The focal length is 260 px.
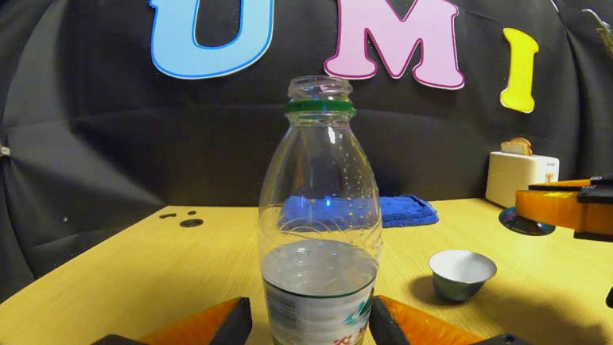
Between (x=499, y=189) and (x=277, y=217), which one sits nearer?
(x=277, y=217)

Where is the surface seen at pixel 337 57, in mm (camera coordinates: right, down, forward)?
(63, -272, 485)

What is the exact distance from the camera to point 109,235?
0.545 m

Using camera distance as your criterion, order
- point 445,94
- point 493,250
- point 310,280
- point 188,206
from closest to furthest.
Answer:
1. point 310,280
2. point 493,250
3. point 445,94
4. point 188,206

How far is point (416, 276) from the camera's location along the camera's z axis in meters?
0.292

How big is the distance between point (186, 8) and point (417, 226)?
2.425 ft

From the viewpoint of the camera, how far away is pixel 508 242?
1.138ft

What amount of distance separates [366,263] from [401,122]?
0.504 metres

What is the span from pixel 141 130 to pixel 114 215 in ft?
0.963

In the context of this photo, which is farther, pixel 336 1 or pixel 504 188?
pixel 504 188

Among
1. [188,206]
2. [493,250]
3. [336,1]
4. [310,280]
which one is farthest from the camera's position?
[188,206]

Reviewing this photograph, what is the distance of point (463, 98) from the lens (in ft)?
1.744

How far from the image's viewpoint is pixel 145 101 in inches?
19.10

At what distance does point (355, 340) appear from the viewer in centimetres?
11.8

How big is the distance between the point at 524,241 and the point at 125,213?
3.094ft

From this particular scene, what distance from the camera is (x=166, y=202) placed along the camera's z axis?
579 mm

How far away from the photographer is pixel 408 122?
1.795ft

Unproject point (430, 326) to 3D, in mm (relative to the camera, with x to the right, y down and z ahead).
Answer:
(63, 88, 97)

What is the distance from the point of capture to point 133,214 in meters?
0.570

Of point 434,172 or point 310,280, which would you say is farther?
point 434,172

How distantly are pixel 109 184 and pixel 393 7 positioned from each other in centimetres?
86.7

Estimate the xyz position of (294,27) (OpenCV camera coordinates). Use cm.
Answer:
(-2.6, -34.7, 46.0)

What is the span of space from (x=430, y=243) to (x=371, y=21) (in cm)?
52.5
